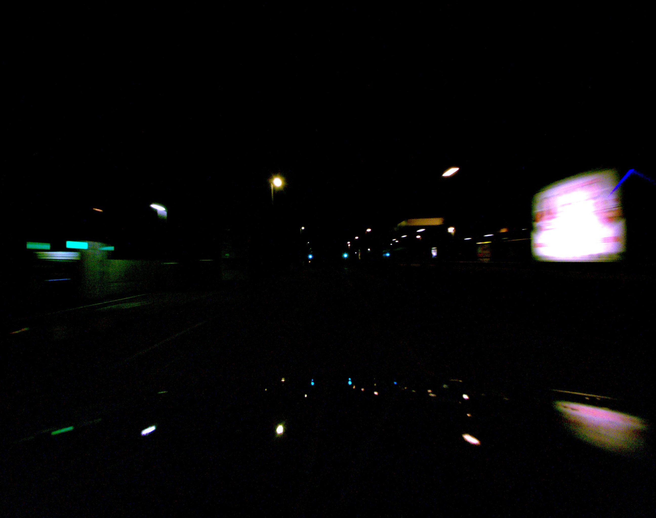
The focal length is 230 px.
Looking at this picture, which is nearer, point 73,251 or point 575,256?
point 575,256

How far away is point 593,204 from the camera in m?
4.12

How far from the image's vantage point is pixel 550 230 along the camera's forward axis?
494cm

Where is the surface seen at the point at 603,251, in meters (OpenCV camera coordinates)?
(4.77, -0.17, 4.01)

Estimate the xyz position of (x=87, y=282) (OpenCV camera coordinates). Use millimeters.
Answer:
(-8761, 766, 8352)

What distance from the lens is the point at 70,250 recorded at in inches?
314

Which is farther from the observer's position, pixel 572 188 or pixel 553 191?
pixel 553 191

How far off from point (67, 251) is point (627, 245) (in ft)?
47.8

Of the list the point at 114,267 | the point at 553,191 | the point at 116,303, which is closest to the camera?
the point at 553,191

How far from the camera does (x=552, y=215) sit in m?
4.86

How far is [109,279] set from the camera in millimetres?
10396

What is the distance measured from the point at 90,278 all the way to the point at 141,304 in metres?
2.08

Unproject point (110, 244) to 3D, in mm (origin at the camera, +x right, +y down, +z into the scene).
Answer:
(-21420, -1617, 22600)

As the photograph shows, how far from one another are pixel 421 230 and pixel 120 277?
1673 centimetres

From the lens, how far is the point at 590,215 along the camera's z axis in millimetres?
4158

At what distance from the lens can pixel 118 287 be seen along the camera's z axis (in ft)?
34.9

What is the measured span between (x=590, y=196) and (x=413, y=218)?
32.3ft

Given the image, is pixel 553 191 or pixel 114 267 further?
pixel 114 267

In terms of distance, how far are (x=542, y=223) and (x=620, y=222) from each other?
1.29m

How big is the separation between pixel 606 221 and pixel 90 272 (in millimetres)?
14278

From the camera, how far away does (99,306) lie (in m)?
8.33

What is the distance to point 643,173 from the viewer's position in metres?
27.0

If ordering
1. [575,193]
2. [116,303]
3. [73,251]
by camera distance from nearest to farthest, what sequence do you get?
[575,193], [73,251], [116,303]
